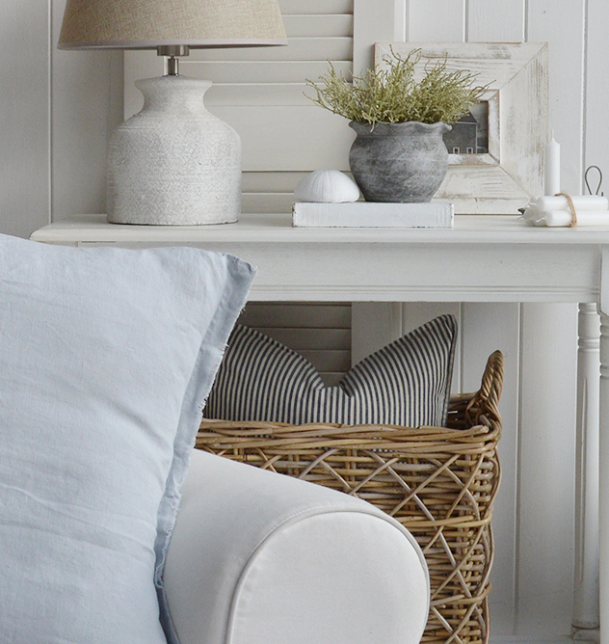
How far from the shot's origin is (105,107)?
2.25m

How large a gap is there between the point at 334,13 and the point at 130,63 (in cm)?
35

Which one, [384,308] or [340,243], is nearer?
[340,243]

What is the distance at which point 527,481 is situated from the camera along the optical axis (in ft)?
7.70

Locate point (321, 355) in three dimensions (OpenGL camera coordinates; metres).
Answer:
(0.03, -0.06, -2.30)

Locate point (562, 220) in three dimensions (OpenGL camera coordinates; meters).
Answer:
(0.37, 0.15, -2.02)

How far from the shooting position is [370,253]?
1917 mm

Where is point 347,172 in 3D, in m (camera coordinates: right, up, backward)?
(0.07, 0.25, -2.28)

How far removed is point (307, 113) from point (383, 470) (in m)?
0.65

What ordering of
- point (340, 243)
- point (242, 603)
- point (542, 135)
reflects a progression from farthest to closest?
point (542, 135) → point (340, 243) → point (242, 603)

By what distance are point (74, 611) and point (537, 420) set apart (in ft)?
4.14

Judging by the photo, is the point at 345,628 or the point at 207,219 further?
the point at 207,219

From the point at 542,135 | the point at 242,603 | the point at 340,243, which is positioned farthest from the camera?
the point at 542,135

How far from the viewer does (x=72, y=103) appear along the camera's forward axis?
7.36 ft

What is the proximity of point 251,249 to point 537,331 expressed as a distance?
2.09 feet

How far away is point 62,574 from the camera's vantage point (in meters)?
1.25

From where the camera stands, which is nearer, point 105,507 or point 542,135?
point 105,507

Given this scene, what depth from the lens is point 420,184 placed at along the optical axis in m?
2.03

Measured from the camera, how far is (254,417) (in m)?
1.97

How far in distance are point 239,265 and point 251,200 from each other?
2.66ft

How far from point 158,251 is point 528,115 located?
0.99m

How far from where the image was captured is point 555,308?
234 centimetres

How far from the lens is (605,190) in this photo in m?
2.31
